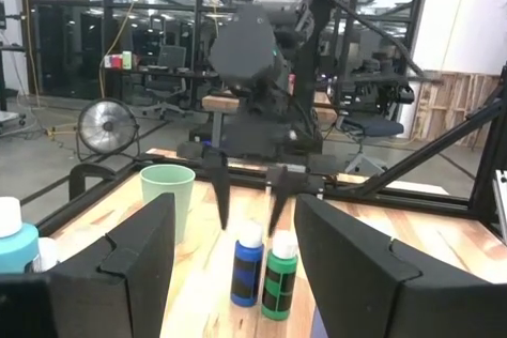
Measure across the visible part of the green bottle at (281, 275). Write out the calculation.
Physical span ≈ 3.2 cm
Edges: (265, 273), (294, 277)
Span in the image = √((294 − 265)² + (277 − 273)²) = 29 px
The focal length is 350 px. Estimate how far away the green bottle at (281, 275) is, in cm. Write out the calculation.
Distance = focal length × physical span ÷ span in the image = 350 × 3.2 ÷ 29 = 38.6 cm
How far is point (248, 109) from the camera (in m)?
0.383
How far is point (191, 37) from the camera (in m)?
4.434
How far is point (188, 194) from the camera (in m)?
0.514
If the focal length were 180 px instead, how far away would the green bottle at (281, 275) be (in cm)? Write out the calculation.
Distance = focal length × physical span ÷ span in the image = 180 × 3.2 ÷ 29 = 19.9 cm
